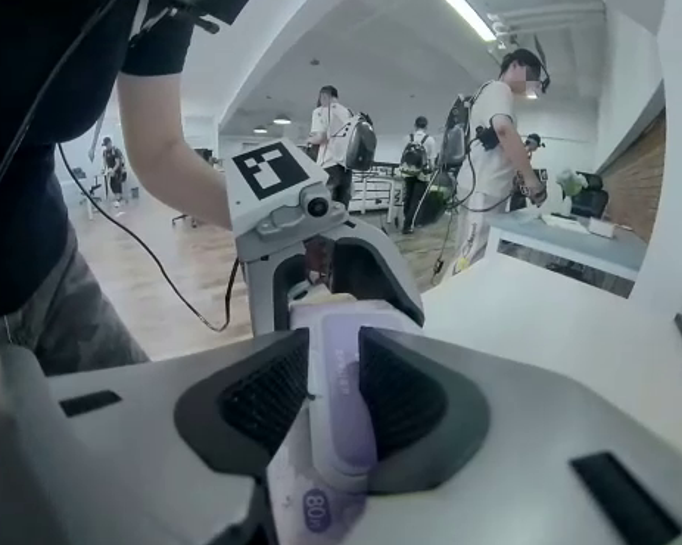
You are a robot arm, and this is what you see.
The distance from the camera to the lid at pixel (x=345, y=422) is 10.7 cm.
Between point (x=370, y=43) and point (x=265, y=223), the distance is 425.5 cm.
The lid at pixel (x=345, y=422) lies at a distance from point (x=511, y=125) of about 116.6 cm.
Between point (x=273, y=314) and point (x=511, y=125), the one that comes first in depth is point (x=273, y=314).
